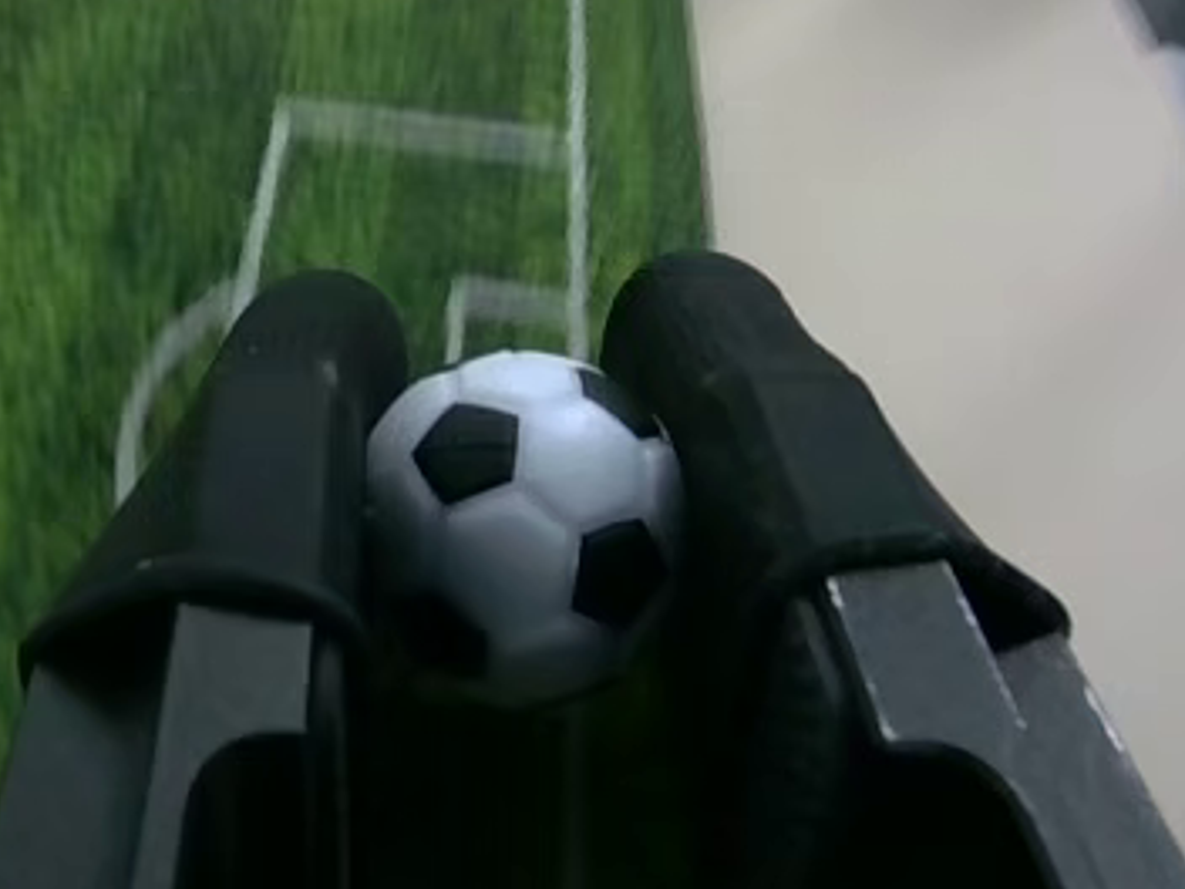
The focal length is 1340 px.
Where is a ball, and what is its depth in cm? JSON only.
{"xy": [520, 473], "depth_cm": 7.9}
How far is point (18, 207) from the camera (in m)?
0.124
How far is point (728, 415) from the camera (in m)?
0.072
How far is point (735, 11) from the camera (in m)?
0.150
